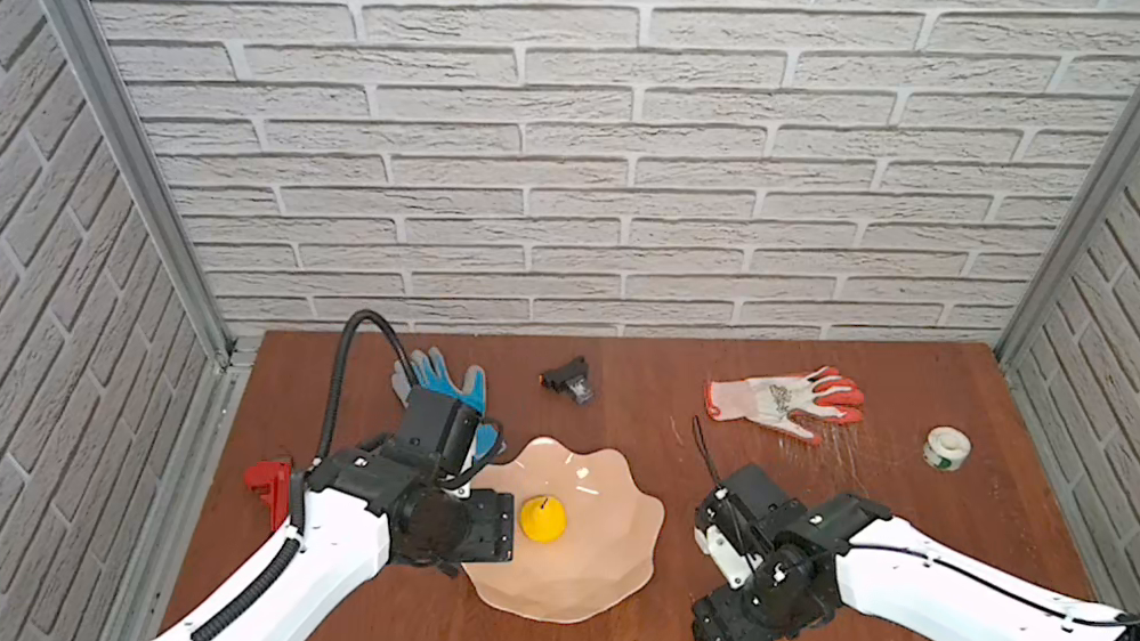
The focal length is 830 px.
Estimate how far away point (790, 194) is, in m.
1.099
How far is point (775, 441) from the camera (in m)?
1.140
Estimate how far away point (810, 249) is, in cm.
116.4
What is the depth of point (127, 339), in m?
1.029
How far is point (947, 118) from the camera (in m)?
1.012
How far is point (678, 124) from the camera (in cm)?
101.8
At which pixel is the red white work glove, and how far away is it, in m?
(776, 403), 1.179 m
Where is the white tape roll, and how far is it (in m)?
(945, 446), 1.110 m
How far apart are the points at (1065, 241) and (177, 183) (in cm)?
117.4
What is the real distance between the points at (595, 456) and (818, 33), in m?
0.553
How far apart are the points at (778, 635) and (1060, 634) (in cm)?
31.4
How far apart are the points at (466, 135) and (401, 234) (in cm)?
18.2
